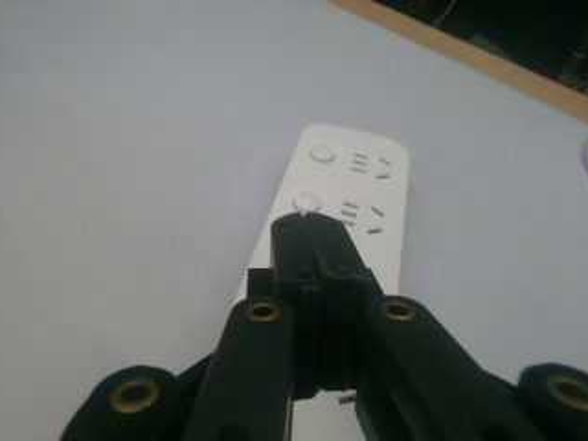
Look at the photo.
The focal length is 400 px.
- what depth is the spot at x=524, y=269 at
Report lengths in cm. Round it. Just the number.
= 24
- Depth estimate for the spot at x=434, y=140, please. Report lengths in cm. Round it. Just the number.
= 32
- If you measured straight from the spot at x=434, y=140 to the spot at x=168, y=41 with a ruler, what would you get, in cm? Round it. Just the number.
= 26
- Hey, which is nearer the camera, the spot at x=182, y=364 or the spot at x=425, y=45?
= spot at x=182, y=364
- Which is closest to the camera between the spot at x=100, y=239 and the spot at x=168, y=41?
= spot at x=100, y=239
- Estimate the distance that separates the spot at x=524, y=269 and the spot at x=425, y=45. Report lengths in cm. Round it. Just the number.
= 31
